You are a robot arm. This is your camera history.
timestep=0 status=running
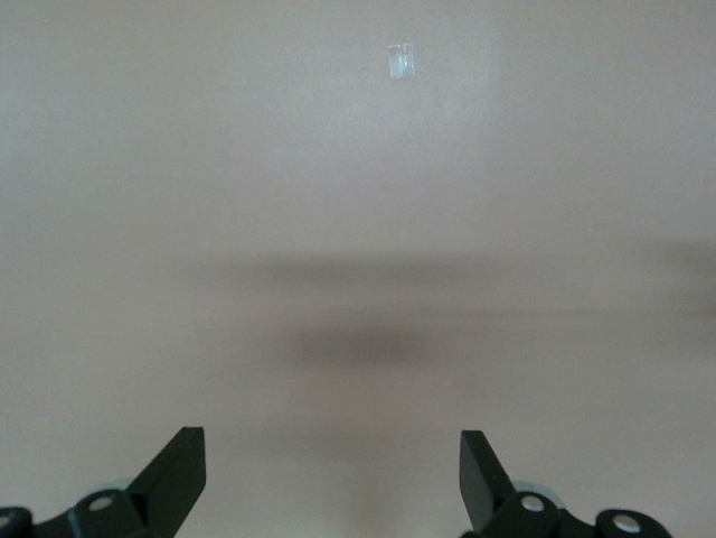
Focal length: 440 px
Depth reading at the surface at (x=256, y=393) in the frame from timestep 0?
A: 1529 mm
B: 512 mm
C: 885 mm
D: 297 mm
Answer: B
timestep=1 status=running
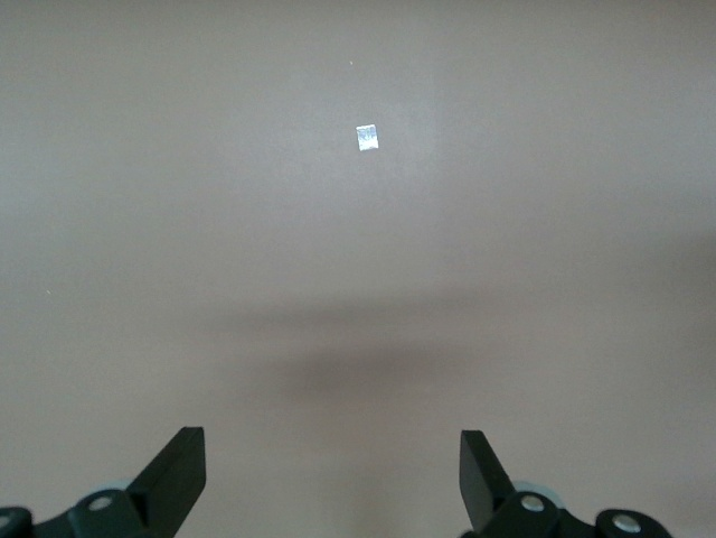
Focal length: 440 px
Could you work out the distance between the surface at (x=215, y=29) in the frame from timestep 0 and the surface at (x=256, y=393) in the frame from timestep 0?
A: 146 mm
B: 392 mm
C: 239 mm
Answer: B
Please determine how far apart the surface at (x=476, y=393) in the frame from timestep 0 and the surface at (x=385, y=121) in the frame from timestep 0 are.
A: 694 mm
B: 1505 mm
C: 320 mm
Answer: C
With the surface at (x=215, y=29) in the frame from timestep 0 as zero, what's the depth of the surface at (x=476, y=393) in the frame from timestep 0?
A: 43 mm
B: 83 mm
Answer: B
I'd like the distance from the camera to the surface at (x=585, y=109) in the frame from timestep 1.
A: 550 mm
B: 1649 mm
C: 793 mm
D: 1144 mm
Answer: A
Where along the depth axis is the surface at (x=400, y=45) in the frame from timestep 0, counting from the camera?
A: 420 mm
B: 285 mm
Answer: A
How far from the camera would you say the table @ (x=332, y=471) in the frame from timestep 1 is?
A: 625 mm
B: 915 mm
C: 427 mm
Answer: A
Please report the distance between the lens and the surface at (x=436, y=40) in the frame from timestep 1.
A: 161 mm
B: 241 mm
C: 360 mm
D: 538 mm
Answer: D
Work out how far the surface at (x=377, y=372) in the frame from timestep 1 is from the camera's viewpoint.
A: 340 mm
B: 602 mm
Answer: B
